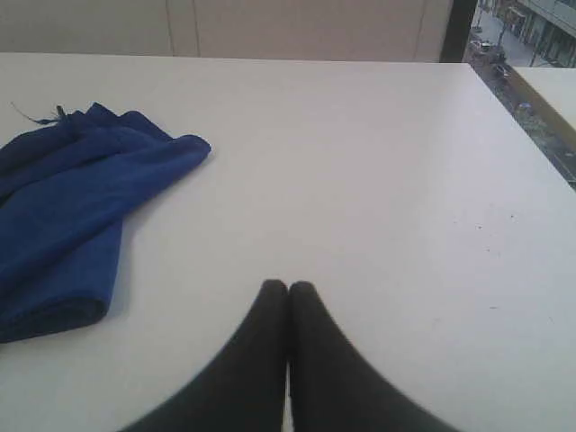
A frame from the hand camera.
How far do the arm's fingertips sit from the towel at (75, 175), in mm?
363 mm
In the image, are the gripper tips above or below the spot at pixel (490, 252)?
below
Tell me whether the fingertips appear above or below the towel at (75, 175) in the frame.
below
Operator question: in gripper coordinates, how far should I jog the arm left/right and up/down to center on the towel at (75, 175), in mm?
left by 195 mm, down by 54 mm
